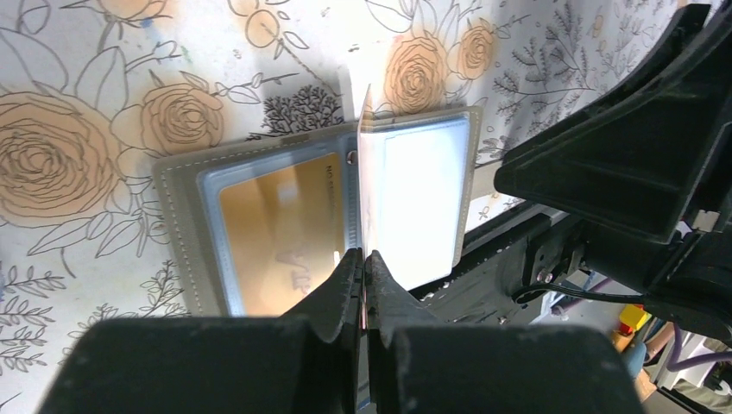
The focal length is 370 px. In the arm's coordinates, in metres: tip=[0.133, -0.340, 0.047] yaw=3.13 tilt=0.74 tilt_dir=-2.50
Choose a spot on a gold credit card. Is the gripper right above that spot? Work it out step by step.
Gold credit card: pixel (280, 207)
Where the gripper would land: (324, 228)
Offset right in the picture: about -0.020 m
Offset up in the picture: about 0.016 m
Picture right, in the arm's axes = (cos(yaw), sin(yaw)) = (cos(3.13), sin(3.13)) = (-1.000, 0.012)
Picture up, in the arm's axes = (-sin(yaw), cos(yaw)) = (-0.012, -1.000)
Move = offset right * picture right + offset up * picture up = -0.020 * (-1.000, 0.012) + 0.016 * (-0.012, -1.000) = (0.020, -0.016) m
Target = tip + move = (0.133, -0.340) + (0.020, -0.016) = (0.153, -0.356) m
Length of the move = sqrt(0.020^2 + (-0.016)^2) = 0.026 m
Lined up (within 0.02 m)? 0.026 >= 0.02, so no
